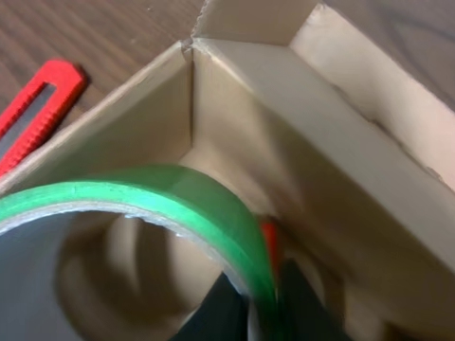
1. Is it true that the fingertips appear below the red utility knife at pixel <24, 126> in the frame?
Yes.
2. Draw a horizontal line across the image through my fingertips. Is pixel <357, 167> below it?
No.
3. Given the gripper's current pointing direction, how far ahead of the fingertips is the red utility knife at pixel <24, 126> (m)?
0.100 m.
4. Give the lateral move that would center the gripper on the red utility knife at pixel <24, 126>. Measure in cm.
Left 14.3 cm.
